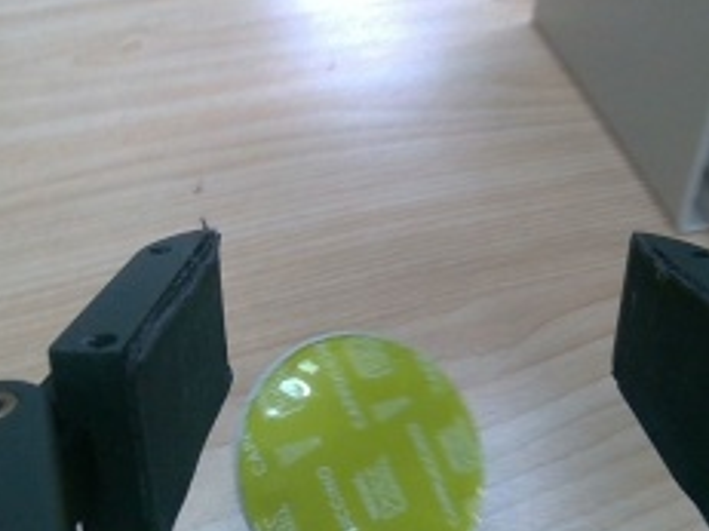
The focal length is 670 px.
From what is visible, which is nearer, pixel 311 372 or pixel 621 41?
pixel 311 372

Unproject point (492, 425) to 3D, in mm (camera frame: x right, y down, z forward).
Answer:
(36, 41, 170)

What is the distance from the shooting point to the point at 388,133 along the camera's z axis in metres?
0.240

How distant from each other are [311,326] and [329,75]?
0.115 m

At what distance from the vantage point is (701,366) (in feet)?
0.275

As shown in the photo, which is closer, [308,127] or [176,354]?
[176,354]

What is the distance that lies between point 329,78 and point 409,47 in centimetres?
3.7

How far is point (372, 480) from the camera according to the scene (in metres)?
0.128

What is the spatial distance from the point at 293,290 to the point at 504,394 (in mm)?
68

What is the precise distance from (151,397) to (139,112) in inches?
7.71

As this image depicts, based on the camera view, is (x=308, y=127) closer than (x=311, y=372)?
No

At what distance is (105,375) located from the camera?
0.073 metres

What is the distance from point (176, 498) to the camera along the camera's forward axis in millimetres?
85

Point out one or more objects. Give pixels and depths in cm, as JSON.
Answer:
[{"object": "round lime-green foil-topped capsule", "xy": [357, 468], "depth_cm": 12.8}]

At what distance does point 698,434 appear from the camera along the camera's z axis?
0.085 meters

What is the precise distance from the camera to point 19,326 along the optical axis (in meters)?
0.193

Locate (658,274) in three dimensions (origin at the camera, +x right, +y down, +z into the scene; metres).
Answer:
(0.044, 0.001, 0.095)

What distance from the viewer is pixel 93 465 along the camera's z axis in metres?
0.075
